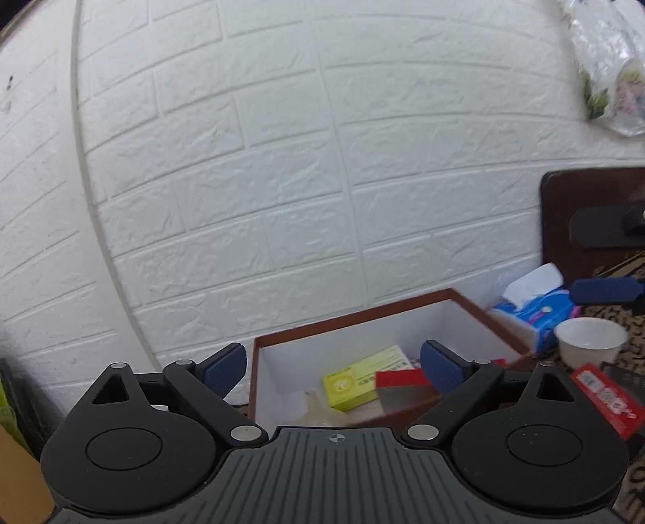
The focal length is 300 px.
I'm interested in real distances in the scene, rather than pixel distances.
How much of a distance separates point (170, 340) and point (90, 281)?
0.15 m

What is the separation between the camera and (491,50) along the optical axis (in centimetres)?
30.5

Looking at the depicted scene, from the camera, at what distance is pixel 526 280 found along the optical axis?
0.39m

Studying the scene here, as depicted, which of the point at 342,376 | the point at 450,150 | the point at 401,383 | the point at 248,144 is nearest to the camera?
the point at 401,383

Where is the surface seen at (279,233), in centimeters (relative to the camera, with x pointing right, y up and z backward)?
(-6.4, 4.7, -35.0)

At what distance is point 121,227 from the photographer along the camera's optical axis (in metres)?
0.31

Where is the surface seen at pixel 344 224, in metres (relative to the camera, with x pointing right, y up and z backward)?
(0.013, 0.059, -0.358)

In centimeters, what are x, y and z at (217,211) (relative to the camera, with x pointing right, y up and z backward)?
(-13.7, 7.2, -32.8)

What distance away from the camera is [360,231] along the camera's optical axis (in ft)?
1.20

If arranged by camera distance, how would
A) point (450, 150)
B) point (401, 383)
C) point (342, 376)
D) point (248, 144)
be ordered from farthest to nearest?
point (342, 376) → point (450, 150) → point (248, 144) → point (401, 383)

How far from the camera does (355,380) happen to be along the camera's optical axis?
0.38 m

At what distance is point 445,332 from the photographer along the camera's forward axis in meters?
0.42

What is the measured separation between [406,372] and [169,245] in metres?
0.31

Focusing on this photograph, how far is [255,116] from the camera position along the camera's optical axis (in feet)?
0.99

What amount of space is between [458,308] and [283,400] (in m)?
0.27

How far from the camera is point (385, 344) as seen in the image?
0.41 m

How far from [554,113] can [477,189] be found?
228 mm

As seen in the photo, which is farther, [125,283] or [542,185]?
[542,185]

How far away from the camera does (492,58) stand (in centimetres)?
31.0

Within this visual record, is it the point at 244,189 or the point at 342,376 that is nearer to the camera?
the point at 244,189

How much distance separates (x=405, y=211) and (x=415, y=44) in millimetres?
228

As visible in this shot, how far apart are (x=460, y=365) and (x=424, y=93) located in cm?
34.4

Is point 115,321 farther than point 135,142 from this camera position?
Yes
